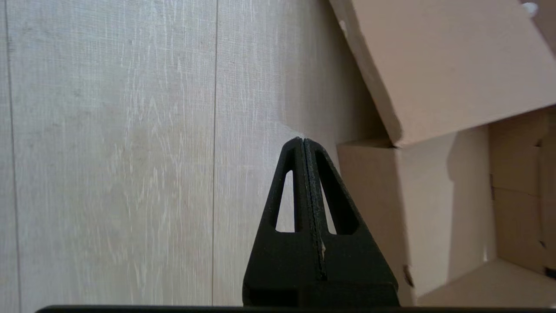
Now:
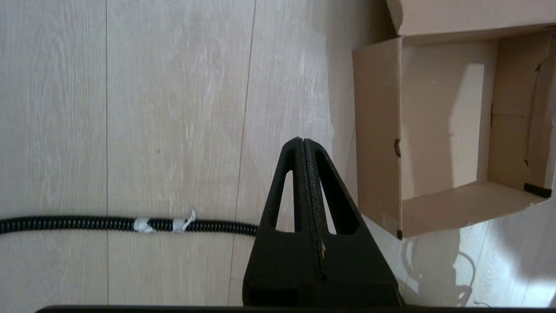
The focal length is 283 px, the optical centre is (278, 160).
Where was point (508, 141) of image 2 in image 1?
[517, 219]
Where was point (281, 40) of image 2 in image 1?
[251, 145]
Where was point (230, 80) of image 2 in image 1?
[193, 202]
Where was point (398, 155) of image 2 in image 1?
[409, 283]
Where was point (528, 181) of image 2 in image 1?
[550, 266]
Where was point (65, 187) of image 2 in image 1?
out of view
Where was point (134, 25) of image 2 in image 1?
[57, 156]
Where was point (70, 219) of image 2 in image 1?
out of view
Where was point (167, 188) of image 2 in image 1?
out of view
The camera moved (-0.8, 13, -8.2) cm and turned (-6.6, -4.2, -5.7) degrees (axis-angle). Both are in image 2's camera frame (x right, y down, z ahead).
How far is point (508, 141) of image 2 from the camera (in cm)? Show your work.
Same point in image 1: (517, 219)
Lens distortion: small
With the camera's turn undone = (517, 219) rotated by (6.6, 4.2, 5.7) degrees = (543, 214)
Parallax in y = 214 − 141 = 73 px
Pixels from centre = 214 − 160 = 54 px
Depth = (focal length × move down − pixels from centre × move ahead) ÷ parallax = (283 × 13 − 54 × (-8.2)) ÷ 73 = (3679 − (-442.8)) ÷ 73 = 4121.8 ÷ 73 = 56.5 cm
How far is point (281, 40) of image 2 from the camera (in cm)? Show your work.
Same point in image 1: (251, 145)
Lens distortion: small
With the camera's turn undone = (251, 145) rotated by (6.6, 4.2, 5.7) degrees = (275, 111)
Parallax in y = 111 − 40 = 71 px
Pixels from centre = 111 − 160 = -49 px
Depth = (focal length × move down − pixels from centre × move ahead) ÷ parallax = (283 × 13 − (-49) × (-8.2)) ÷ 71 = (3679 − 401.8) ÷ 71 = 3277.2 ÷ 71 = 46.2 cm
